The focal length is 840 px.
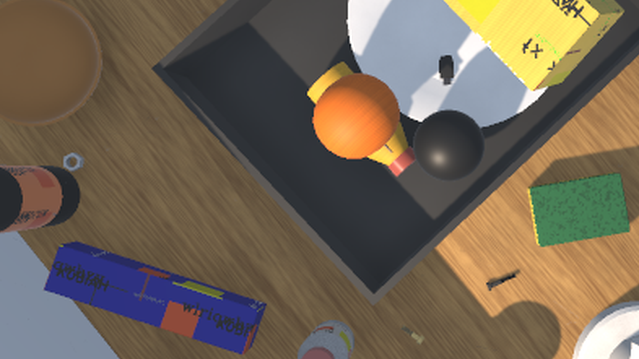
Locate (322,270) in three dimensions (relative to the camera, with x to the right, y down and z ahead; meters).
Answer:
(0.006, 0.091, 0.871)

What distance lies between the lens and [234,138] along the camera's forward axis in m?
0.835

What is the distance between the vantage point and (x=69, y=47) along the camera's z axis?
2.962 feet

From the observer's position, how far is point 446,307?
33.58 inches

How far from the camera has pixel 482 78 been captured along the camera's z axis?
2.749ft

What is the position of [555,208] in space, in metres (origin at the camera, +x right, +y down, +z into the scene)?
(0.231, 0.030, 0.807)

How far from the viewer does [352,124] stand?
2.414 ft

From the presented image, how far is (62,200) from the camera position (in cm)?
86.9

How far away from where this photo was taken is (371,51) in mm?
841

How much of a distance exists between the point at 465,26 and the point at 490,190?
180 millimetres

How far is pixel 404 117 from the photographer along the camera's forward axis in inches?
33.63

